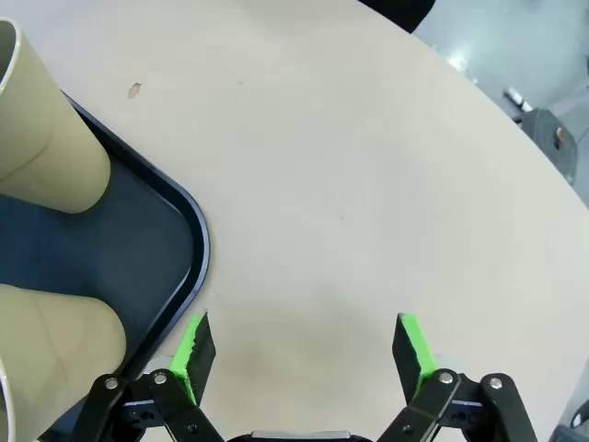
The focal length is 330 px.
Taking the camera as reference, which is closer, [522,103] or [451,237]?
[451,237]

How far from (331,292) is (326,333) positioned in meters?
0.03

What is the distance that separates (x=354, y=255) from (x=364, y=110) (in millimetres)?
130

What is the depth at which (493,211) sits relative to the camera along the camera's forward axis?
28.4cm

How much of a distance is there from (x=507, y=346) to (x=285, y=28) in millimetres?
380

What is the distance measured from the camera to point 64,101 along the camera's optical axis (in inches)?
6.08

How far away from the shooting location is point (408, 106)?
28.9 centimetres

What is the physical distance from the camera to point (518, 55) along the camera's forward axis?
135.2cm

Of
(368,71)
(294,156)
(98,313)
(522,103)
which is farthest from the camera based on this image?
(522,103)

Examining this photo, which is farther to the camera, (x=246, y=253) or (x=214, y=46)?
(x=214, y=46)

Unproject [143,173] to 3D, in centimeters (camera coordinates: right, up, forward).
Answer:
(-12.0, 4.5, 24.2)

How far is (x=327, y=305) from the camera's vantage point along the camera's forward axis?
251 millimetres

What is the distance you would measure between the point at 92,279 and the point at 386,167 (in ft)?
0.85

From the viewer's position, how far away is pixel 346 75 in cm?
28.6

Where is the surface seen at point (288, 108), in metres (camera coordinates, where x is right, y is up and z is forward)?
(-0.006, 0.105, 0.273)

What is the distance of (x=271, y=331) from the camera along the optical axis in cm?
24.3

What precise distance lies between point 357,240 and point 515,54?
1851mm

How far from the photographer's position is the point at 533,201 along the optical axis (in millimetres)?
294

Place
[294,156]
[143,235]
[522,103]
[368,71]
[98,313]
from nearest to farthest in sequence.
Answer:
[98,313] → [143,235] → [294,156] → [368,71] → [522,103]

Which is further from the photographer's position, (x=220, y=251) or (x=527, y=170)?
(x=527, y=170)

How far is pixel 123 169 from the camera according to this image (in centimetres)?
24.5

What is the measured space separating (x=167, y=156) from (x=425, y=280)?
237 millimetres

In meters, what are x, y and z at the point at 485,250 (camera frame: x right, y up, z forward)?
(0.177, -0.018, 0.276)
